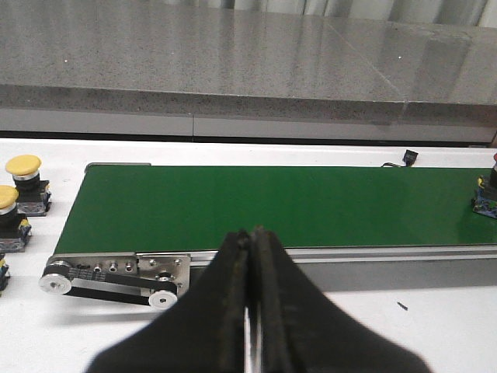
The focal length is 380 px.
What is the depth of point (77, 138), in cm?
65.6
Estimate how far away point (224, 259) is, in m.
0.099
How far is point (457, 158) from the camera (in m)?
0.711
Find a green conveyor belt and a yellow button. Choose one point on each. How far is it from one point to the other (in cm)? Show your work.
Green conveyor belt: at (140, 209), depth ≈ 42.1 cm
Yellow button: at (23, 165), depth ≈ 46.0 cm
Offset in the image plane ≈ 15.8 cm
Depth offset = 46.0 - 42.1 = 3.9 cm
Straight-line distance = √(offset in the image plane² + depth offset²) = √(15.8² + 3.9²) = 16.3 cm
